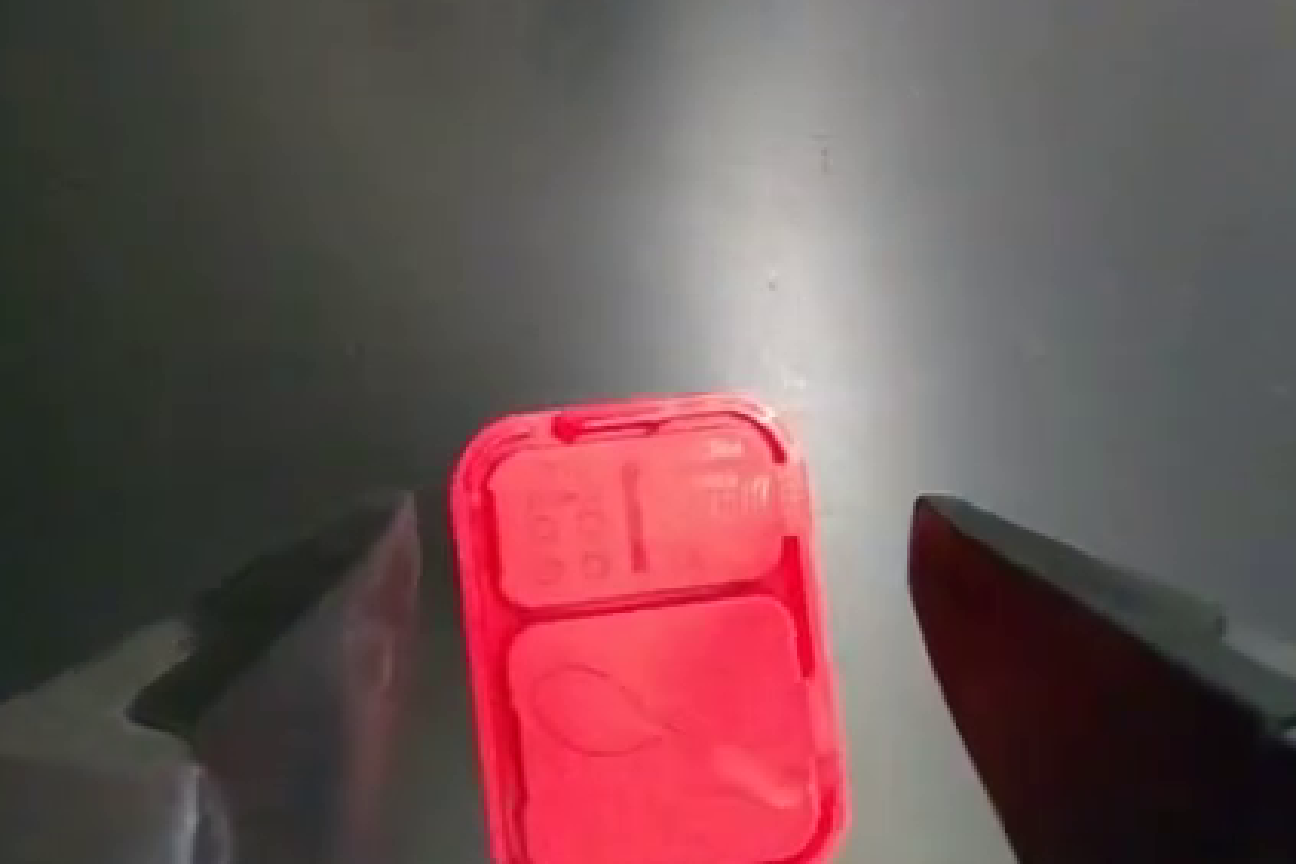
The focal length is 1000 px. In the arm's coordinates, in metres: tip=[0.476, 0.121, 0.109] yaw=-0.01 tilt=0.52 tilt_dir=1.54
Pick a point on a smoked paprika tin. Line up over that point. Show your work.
Smoked paprika tin: pixel (651, 638)
Where the gripper would land: (657, 531)
Error right in the image ≈ -0.001 m
Error up in the image ≈ -0.013 m
Image right, in the arm's axes = (cos(yaw), sin(yaw)) = (cos(-0.01), sin(-0.01)) = (1.000, -0.010)
Image up, in the arm's axes = (-sin(yaw), cos(yaw)) = (0.010, 1.000)
Move = error right × image right + error up × image up = -0.001 × (1.000, -0.010) + (-0.013) × (0.010, 1.000) = (-0.001, -0.013) m
Target = tip + move = (0.476, 0.121) + (-0.001, -0.013) = (0.475, 0.108) m
Distance to move = √((-0.001)² + (-0.013)²) = 0.013 m
Already lined up (within 0.02 m)? 0.013 < 0.02, so yes
